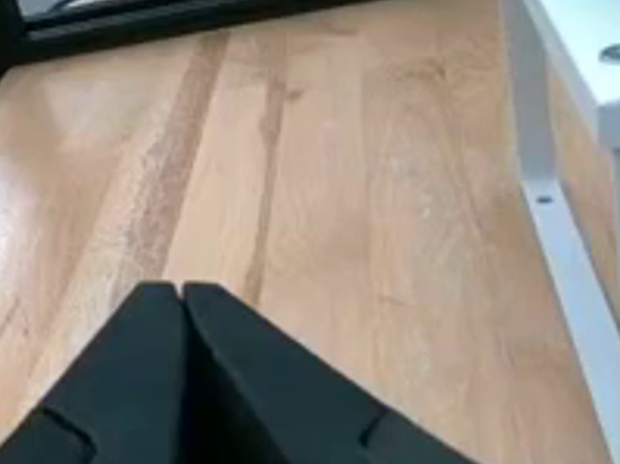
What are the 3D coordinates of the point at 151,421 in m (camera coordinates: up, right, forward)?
(-0.014, -0.012, 0.073)

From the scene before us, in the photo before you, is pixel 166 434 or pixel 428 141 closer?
pixel 166 434

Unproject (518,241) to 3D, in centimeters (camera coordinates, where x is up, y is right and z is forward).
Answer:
(-0.3, 8.2, 44.6)

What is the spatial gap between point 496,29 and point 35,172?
295 millimetres

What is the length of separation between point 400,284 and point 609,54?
0.185 metres

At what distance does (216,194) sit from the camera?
0.520 meters

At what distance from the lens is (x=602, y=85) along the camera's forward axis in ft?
0.811

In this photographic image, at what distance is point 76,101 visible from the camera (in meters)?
0.667

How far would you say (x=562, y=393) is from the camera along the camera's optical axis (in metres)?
0.364

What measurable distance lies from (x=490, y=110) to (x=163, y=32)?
0.980ft

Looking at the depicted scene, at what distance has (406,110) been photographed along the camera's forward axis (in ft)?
1.880

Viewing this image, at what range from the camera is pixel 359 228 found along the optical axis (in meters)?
0.473

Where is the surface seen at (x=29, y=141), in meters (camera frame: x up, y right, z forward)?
(0.057, -0.179, 0.621)

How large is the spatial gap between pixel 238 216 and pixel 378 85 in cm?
15.5

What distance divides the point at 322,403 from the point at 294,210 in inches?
16.45

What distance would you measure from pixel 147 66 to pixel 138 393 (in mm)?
647

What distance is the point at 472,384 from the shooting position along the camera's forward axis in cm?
37.3

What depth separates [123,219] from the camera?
512mm

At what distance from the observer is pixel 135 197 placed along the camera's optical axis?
53.1 centimetres

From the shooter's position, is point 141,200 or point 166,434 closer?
point 166,434
